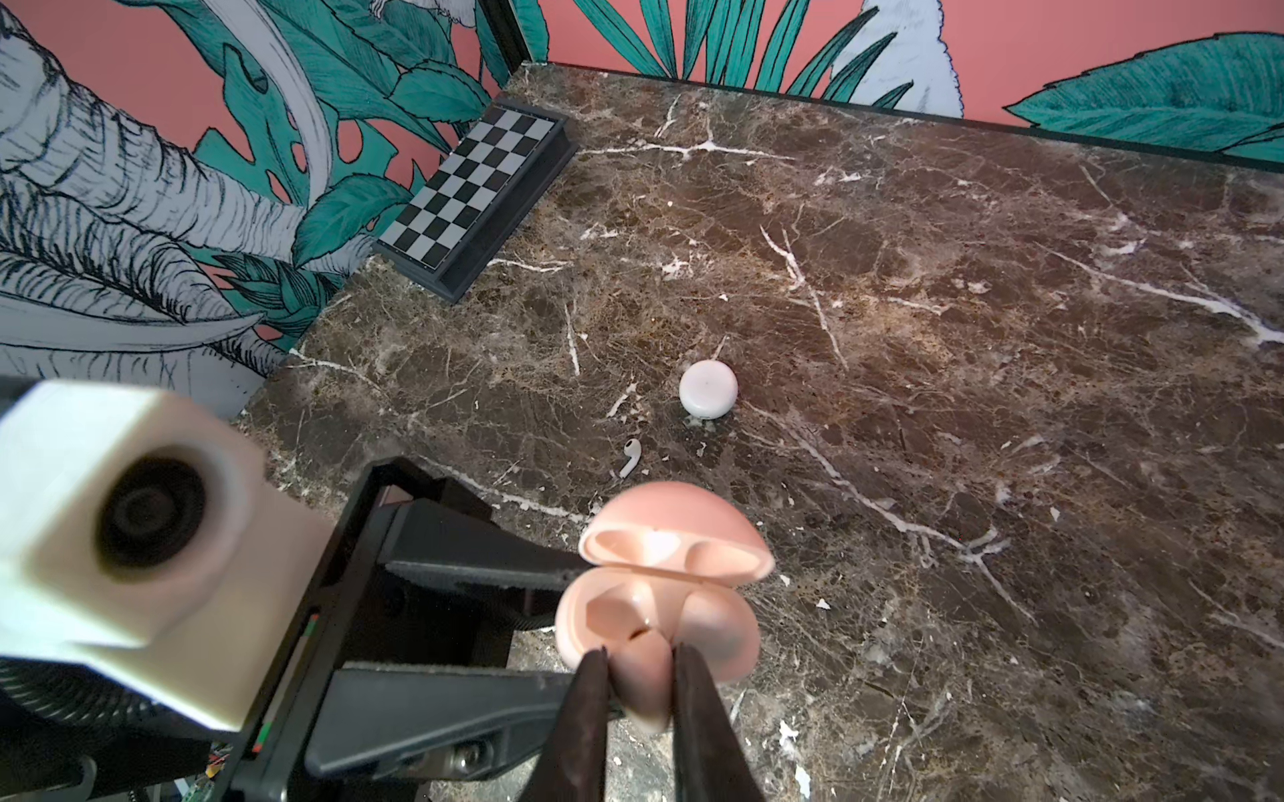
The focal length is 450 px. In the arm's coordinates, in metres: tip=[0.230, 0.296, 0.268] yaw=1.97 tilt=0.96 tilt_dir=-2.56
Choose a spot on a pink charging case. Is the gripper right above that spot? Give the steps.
Pink charging case: at (675, 547)
Spot straight below the gripper: (631, 672)
Gap right in the image ≈ 0.010 m
Gap up in the image ≈ 0.024 m
Image right, in the arm's axes = (cos(yaw), sin(yaw)) = (cos(1.97), sin(1.97)) = (-0.389, 0.921)
Image up, in the arm's axes = (-sin(yaw), cos(yaw)) = (-0.921, -0.389)
Move = gap right × image right + gap up × image up = 0.010 × (-0.389, 0.921) + 0.024 × (-0.921, -0.389) = (-0.026, 0.000) m
Goal = tip + move = (0.230, 0.296) + (-0.026, 0.000) = (0.204, 0.296) m
Distance to move = √((-0.026)² + 0.000²) = 0.026 m
Lined up (within 0.02 m)? 0.026 ≥ 0.02, so no
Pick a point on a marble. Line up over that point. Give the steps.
Marble: at (992, 315)
Spot straight below the gripper: (631, 672)
Gap right in the image ≈ 0.236 m
Gap up in the image ≈ 0.233 m
Image right, in the arm's axes = (cos(yaw), sin(yaw)) = (cos(1.97), sin(1.97)) = (-0.389, 0.921)
Image up, in the arm's axes = (-sin(yaw), cos(yaw)) = (-0.921, -0.389)
Move = gap right × image right + gap up × image up = 0.236 × (-0.389, 0.921) + 0.233 × (-0.921, -0.389) = (-0.306, 0.127) m
Goal = tip + move = (0.230, 0.296) + (-0.306, 0.127) = (-0.076, 0.423) m
Distance to move = √((-0.306)² + 0.127²) = 0.331 m
Already lined up (within 0.02 m)? 0.331 ≥ 0.02, so no
